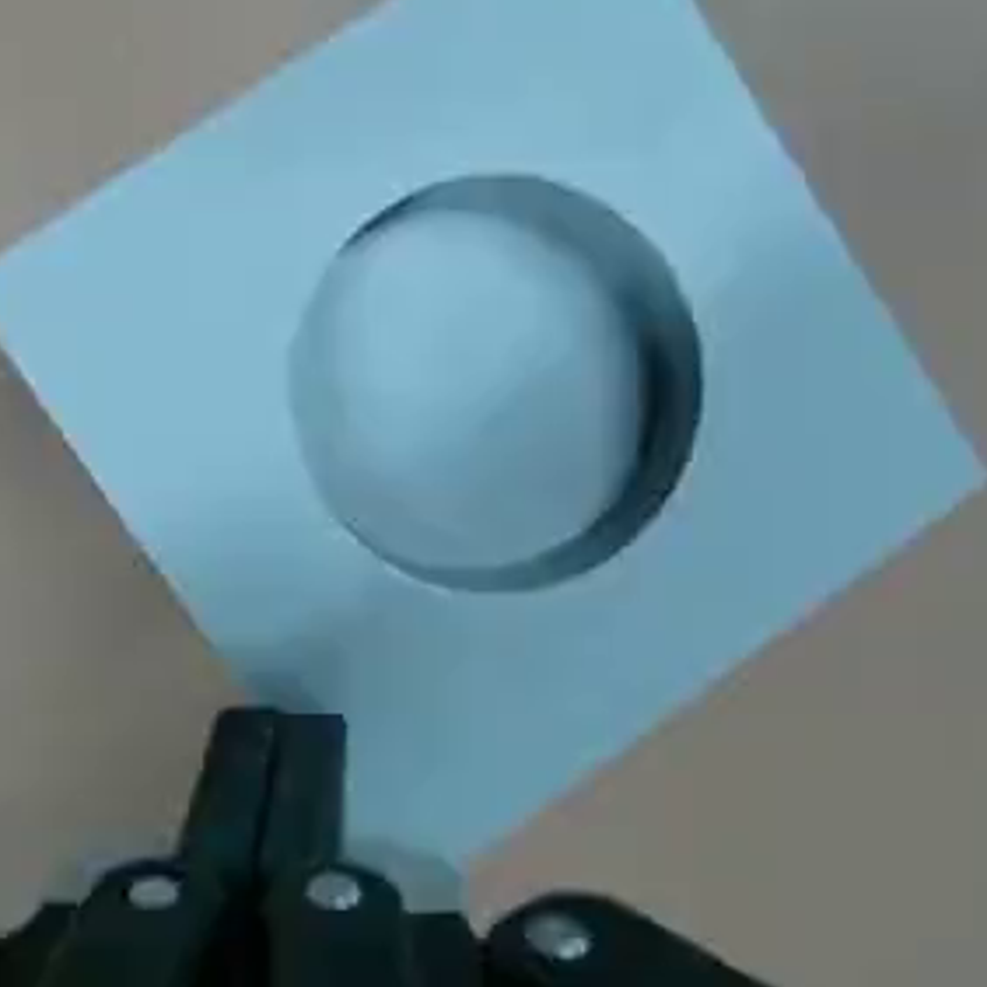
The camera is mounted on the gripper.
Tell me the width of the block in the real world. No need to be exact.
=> Something like 89 millimetres.
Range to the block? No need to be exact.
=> Around 173 millimetres.
